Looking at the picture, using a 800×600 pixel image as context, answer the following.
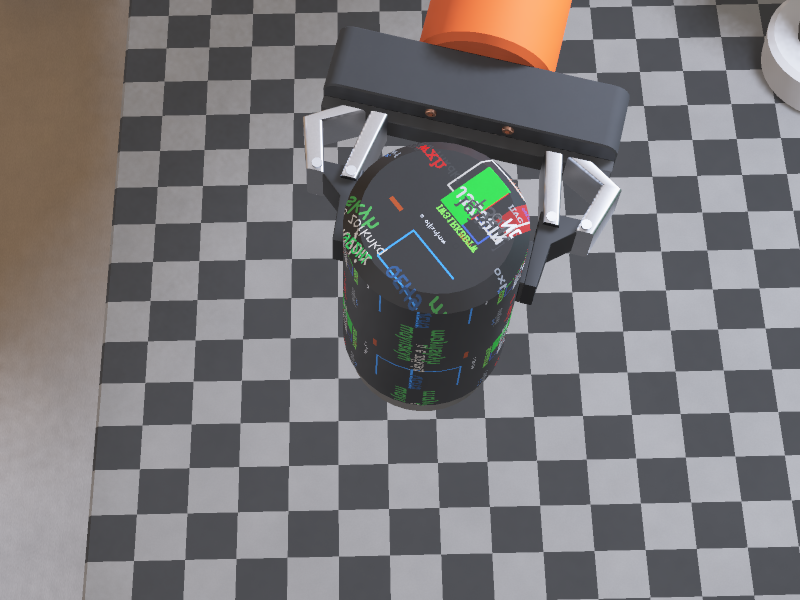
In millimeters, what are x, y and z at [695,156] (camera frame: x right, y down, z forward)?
(201, -98, 1213)

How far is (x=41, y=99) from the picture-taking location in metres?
2.309

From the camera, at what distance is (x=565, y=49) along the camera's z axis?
1.264 meters

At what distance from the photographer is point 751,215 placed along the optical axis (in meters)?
1.187

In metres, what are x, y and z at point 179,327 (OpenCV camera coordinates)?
(-0.141, 0.018, 1.143)

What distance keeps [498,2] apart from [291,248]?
0.431 m

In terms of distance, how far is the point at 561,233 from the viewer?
75.4 centimetres

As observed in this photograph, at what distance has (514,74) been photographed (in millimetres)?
773

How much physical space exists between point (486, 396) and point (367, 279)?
0.440 m

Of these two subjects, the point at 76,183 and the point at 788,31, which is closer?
the point at 788,31

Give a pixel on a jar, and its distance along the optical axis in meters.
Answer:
(431, 272), 0.682 meters

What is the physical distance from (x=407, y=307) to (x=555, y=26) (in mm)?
173

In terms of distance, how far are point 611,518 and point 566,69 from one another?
1.139 ft

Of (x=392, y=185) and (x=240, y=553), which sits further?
(x=240, y=553)

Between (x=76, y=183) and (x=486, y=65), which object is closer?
(x=486, y=65)

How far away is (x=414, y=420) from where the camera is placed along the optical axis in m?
1.106

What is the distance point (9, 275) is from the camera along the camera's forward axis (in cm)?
216.4

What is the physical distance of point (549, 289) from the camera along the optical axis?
1156 mm
